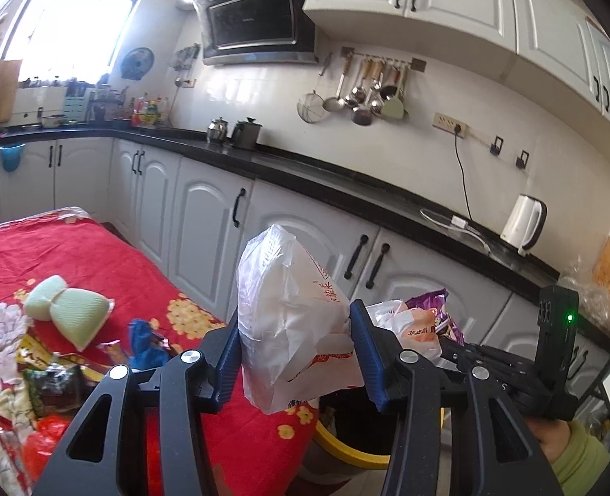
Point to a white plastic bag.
column 293, row 316

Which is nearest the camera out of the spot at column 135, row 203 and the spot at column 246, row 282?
The spot at column 246, row 282.

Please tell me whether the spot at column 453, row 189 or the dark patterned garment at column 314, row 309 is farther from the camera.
Not in frame.

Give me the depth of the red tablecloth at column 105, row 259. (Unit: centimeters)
33.4 cm.

